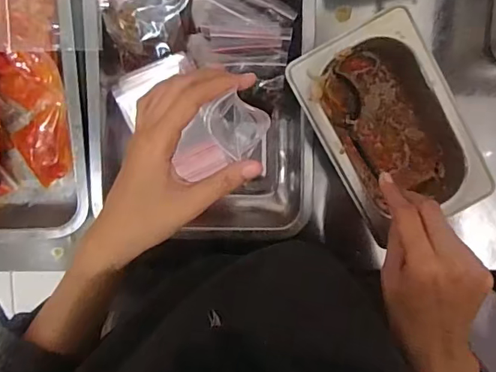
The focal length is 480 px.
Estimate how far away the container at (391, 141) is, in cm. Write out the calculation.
Edges: (348, 32), (449, 216)
Physical size ≈ 18.4 cm
Size in pixels = sqrt((449 - 348)^2 + (216 - 32)^2) = 210 px
Distance = focal length * physical size / size in pixels = 480 * 18.4 / 210 = 42.1 cm
